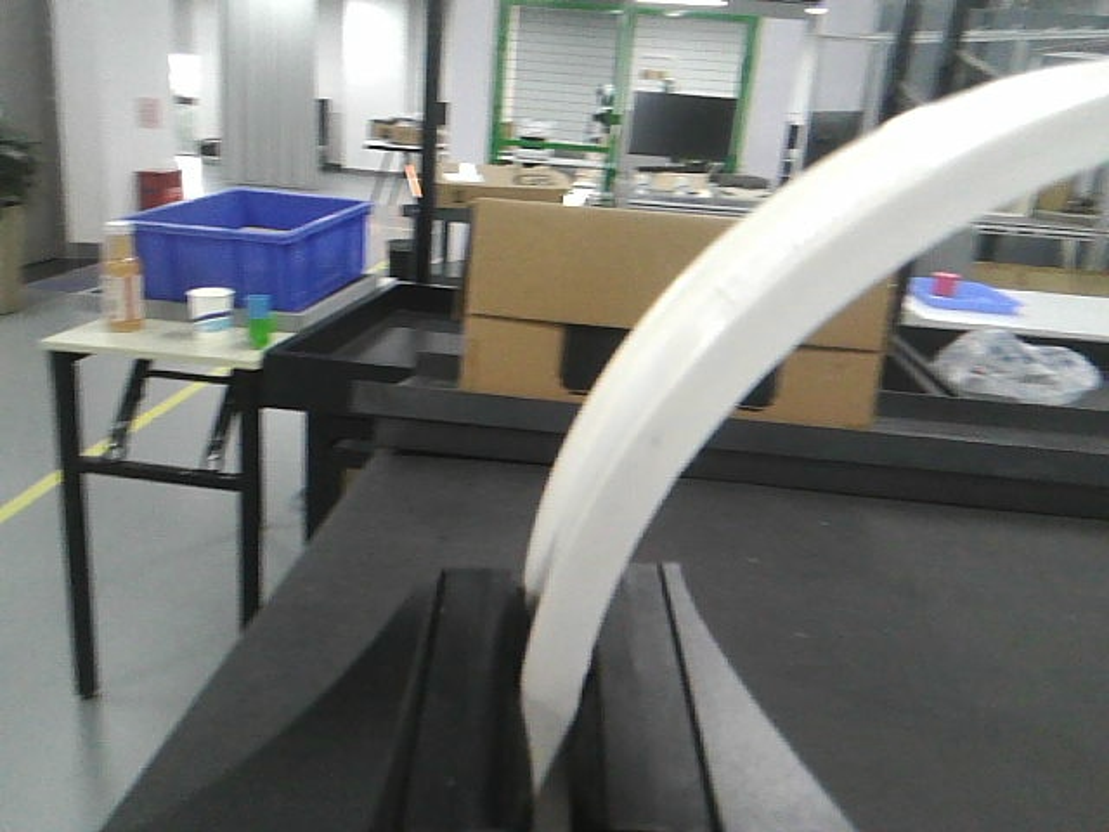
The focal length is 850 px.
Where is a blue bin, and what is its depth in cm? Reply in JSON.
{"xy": [252, 243], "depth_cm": 150.3}
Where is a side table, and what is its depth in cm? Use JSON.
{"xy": [158, 338], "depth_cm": 144.4}
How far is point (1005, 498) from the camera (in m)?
0.955
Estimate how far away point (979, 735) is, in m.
0.605
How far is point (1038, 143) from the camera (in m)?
0.075
